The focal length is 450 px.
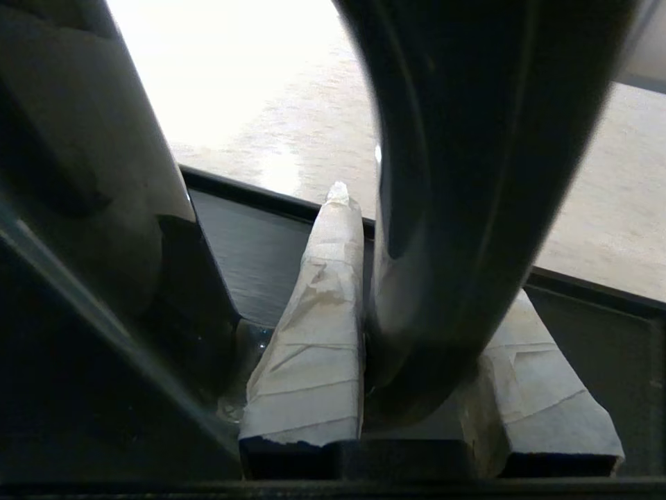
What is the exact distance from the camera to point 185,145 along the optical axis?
29.0 centimetres

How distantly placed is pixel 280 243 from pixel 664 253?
20.8 cm

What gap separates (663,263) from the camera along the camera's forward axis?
22.6cm

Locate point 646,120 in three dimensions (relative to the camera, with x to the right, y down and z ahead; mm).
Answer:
(207, -85, 279)

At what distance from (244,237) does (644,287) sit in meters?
0.21

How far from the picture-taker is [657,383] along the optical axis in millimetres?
190

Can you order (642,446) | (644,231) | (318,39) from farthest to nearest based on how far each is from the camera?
(318,39)
(644,231)
(642,446)

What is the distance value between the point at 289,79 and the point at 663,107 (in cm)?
25.6

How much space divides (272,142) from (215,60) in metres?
0.10

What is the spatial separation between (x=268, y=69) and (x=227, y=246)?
0.15m

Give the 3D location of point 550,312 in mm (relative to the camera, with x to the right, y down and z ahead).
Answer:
(107, 31, 212)

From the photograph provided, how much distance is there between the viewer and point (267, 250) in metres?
0.24

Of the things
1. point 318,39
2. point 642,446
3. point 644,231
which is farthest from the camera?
point 318,39

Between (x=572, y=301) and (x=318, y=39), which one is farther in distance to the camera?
(x=318, y=39)

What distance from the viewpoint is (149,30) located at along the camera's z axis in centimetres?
35.8

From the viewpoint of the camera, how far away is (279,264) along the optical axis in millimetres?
237

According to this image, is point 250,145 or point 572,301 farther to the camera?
point 250,145

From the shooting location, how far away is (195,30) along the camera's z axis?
0.35 m

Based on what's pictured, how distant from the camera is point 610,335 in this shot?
204 mm

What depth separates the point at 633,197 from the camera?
0.25m

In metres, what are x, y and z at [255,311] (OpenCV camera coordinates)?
(-0.037, 0.030, 0.221)
